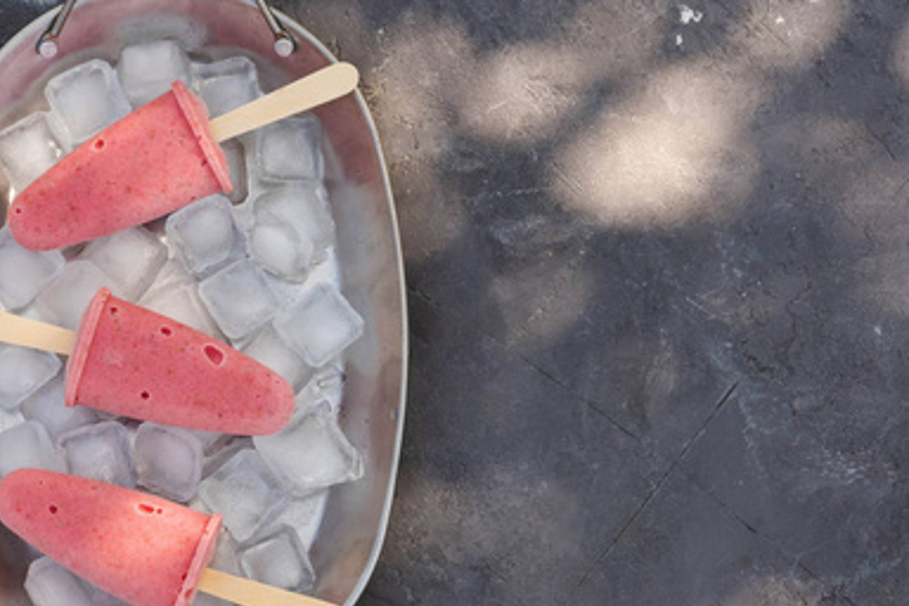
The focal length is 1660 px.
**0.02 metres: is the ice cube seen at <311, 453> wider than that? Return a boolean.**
true

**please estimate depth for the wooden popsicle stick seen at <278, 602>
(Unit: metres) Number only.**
0.623

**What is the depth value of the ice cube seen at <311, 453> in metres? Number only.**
0.646

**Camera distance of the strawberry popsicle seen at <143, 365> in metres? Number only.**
0.601

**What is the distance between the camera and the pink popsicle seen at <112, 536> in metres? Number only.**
0.603

